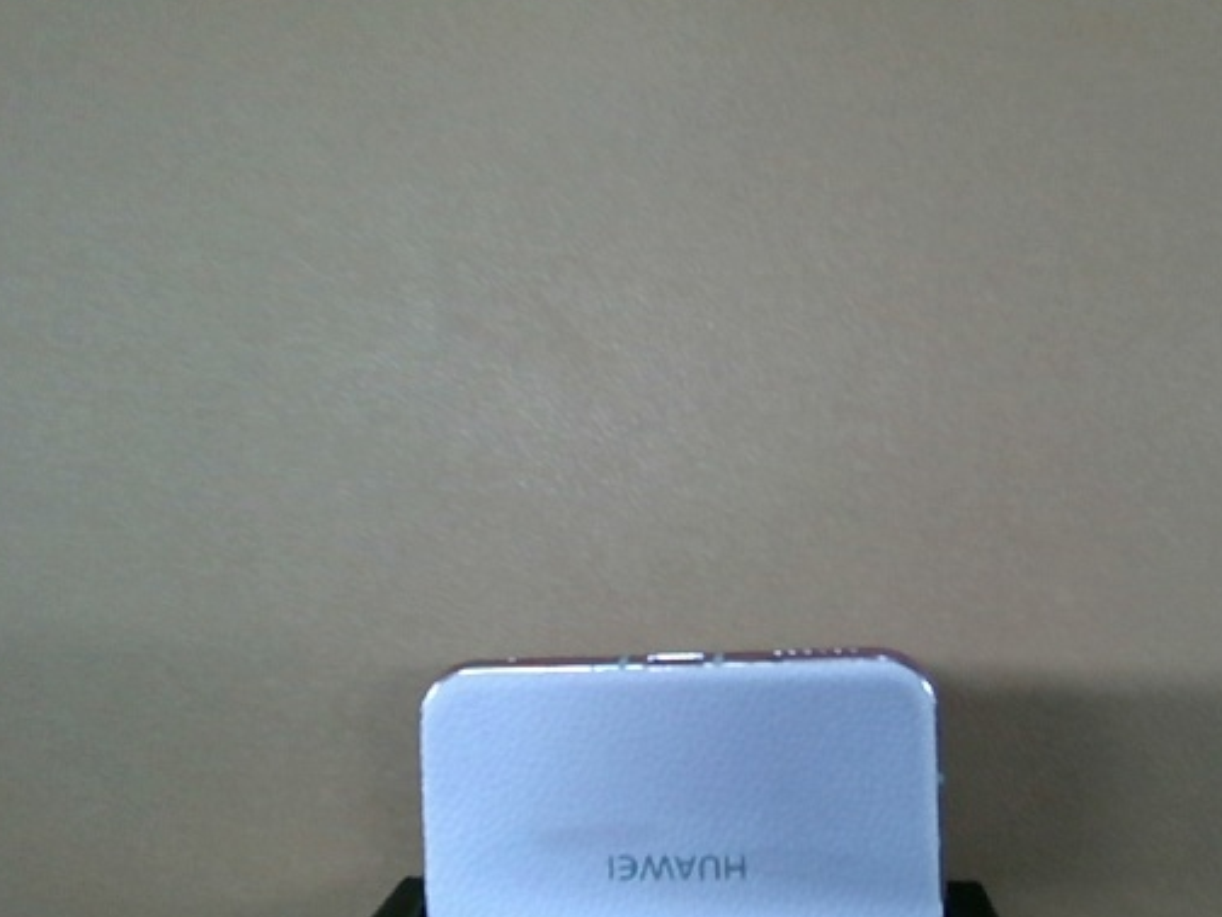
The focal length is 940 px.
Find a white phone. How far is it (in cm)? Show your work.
Location: (687, 874)
Endpoints: (426, 895), (940, 888)
Size in pixels = sqrt((940 - 426)^2 + (895 - 888)^2) = 514 px
True size ≈ 7.1 cm
Depth = focal length * true size / size in pixels = 940 * 7.1 / 514 = 13.0 cm
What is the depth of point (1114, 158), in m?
0.147
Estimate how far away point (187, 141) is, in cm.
15.3
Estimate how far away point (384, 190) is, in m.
0.151
